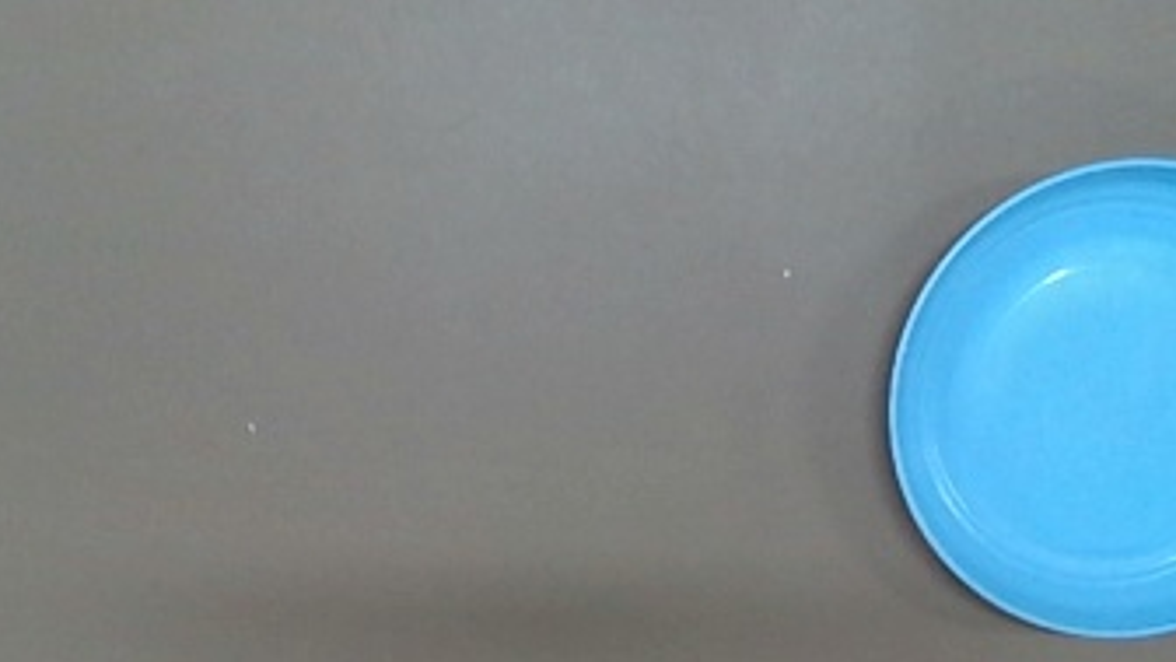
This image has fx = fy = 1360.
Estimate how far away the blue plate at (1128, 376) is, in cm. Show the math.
Actual size ≈ 19.6 cm
Opposite edges: (1130, 162), (1130, 635)
Apparent size = 635 - 162 = 473 px
Distance = focal length × actual size / apparent size = 1360 × 19.6 / 473 = 56.4 cm
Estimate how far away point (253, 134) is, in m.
0.565
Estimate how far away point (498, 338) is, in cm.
57.8
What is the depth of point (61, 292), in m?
0.578
